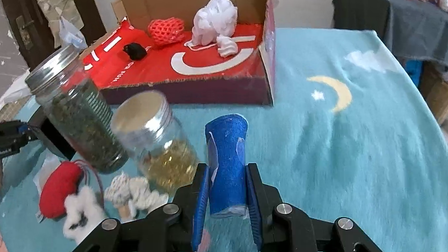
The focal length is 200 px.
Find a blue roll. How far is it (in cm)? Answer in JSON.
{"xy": [226, 133], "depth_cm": 13.1}
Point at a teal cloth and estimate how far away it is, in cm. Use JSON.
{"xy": [375, 163], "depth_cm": 13.4}
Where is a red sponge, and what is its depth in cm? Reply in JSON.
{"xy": [61, 183], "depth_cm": 15.2}
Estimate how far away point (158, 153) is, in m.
0.121
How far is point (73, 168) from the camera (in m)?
0.171
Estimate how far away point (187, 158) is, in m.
0.142
